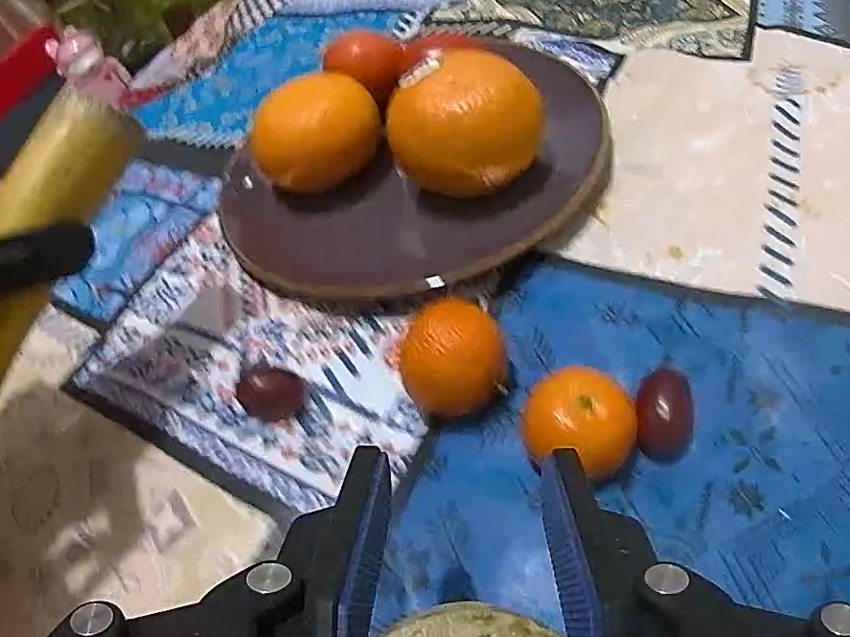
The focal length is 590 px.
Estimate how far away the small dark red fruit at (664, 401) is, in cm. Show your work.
Actual span ≈ 3.0 cm
Edges: (661, 366), (669, 460)
Apparent span = √((669 − 661)² + (460 − 366)²) = 94 px
Depth = focal length × actual span / apparent span = 590 × 3.0 / 94 = 18.8 cm
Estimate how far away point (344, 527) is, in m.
0.090
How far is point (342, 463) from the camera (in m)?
0.195
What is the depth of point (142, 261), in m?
0.280
